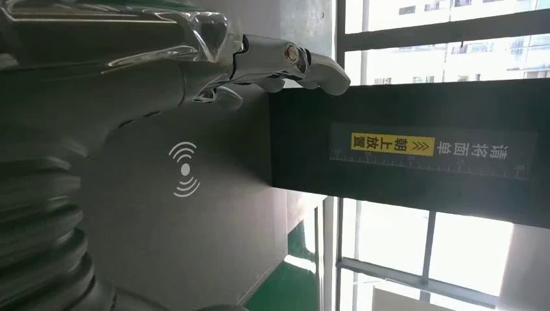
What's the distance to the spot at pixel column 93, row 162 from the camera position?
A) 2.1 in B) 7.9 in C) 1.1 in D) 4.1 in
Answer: B) 7.9 in
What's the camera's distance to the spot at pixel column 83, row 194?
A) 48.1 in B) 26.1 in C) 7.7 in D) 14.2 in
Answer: C) 7.7 in
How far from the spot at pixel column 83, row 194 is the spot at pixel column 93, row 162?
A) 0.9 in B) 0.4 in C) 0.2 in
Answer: A) 0.9 in
